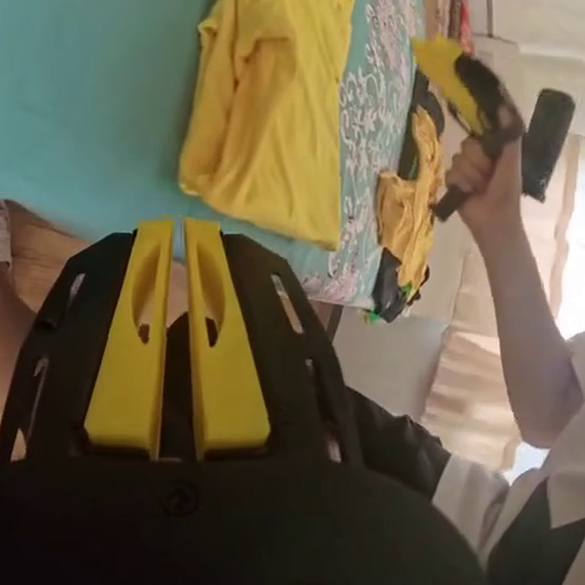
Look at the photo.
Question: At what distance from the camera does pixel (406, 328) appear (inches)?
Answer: 81.0 in.

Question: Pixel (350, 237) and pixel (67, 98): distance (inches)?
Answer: 19.6 in.

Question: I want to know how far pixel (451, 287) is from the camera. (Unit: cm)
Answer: 187.9 cm.

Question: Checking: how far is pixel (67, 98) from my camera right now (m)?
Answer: 0.126 m.

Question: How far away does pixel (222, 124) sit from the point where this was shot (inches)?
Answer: 7.9 in.

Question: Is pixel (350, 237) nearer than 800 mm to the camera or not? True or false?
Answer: True.

